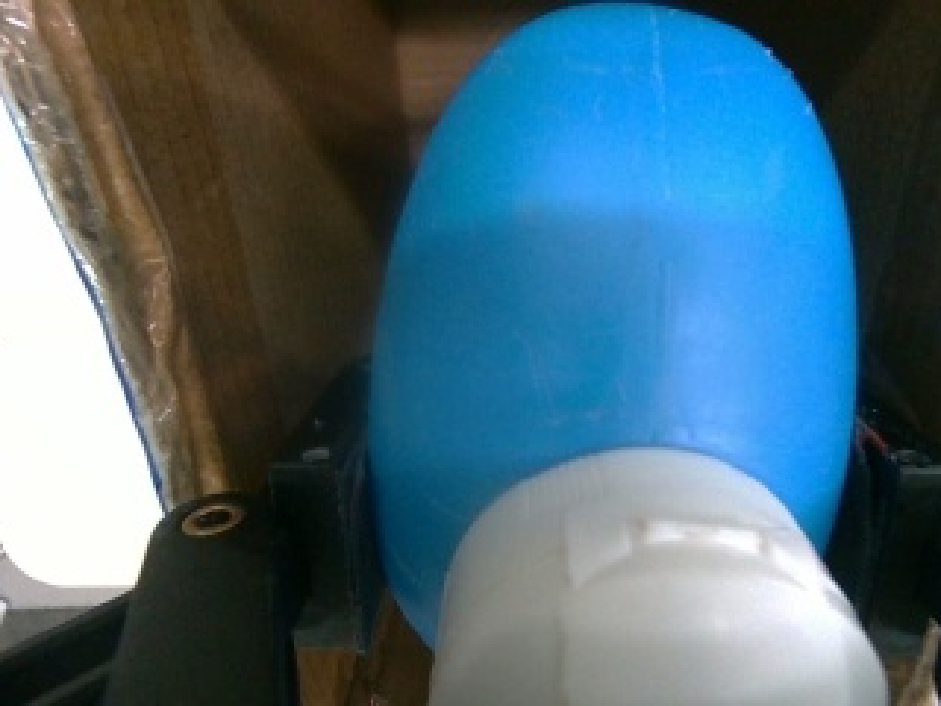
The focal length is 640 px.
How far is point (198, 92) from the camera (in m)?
0.06
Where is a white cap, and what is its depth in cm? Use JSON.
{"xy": [642, 592], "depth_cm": 4.9}
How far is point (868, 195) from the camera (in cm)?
8.2
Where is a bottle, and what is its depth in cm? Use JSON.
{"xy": [619, 316], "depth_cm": 6.3}
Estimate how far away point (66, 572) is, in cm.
31.2
